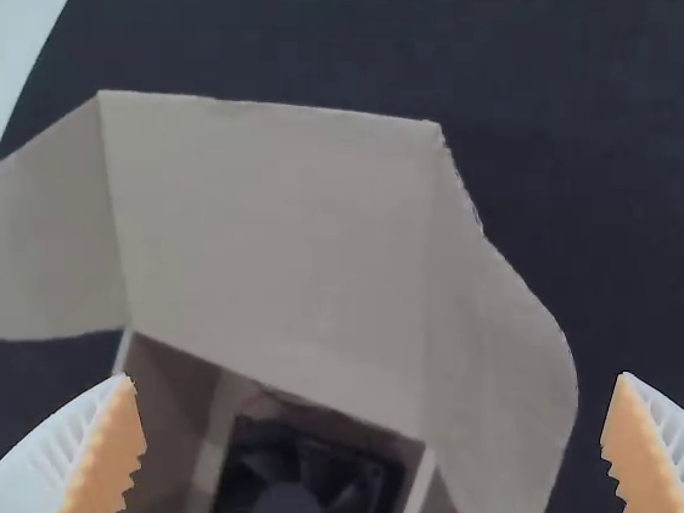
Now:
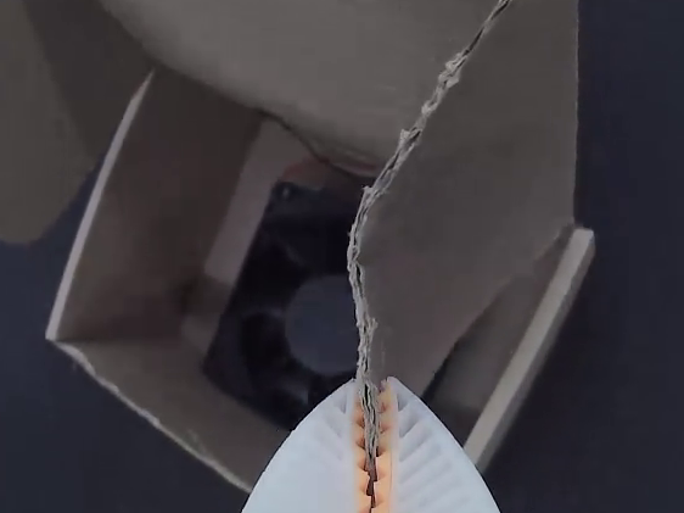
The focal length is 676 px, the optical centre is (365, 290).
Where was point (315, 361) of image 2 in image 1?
out of view
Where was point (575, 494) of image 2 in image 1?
out of view
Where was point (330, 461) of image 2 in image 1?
out of view
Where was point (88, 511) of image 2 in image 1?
out of view
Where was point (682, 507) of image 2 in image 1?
out of view
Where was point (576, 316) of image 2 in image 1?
hidden
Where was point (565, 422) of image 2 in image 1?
out of view
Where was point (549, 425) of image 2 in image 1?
out of view
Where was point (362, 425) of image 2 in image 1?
out of view
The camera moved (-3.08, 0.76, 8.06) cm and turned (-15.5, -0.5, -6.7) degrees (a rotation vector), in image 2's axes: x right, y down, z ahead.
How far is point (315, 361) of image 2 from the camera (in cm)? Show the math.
In image 1: out of view, so can't triangulate
Estimated depth: about 26.9 cm
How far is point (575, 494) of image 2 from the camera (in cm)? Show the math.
In image 1: out of view, so can't triangulate
Estimated depth: about 26.0 cm
